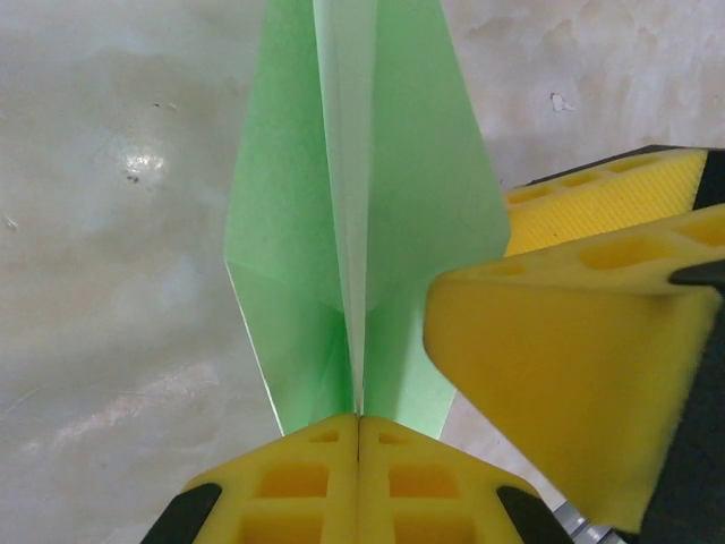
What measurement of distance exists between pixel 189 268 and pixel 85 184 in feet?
0.097

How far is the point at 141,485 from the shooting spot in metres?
0.117

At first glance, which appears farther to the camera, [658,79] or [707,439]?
[658,79]

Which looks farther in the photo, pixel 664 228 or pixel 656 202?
pixel 656 202

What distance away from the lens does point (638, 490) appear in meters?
0.053

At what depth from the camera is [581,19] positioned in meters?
0.178

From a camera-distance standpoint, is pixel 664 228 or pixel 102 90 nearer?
pixel 664 228

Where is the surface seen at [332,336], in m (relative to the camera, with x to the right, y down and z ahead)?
(-0.005, 0.012, 0.093)

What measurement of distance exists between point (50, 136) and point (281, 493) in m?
0.085

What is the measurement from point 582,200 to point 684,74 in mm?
202

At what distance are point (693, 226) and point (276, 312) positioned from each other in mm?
71

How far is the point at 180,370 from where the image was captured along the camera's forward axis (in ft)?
0.382

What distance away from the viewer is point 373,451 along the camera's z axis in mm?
74

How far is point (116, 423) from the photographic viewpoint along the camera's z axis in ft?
0.361

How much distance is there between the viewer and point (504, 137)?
0.166 metres

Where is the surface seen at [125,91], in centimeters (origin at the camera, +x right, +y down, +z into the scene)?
(-5.1, -4.1, 9.7)

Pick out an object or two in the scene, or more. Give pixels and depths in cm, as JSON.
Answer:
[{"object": "paper plane", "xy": [284, 227], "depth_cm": 8.5}]

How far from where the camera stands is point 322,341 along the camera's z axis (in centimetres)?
9.2
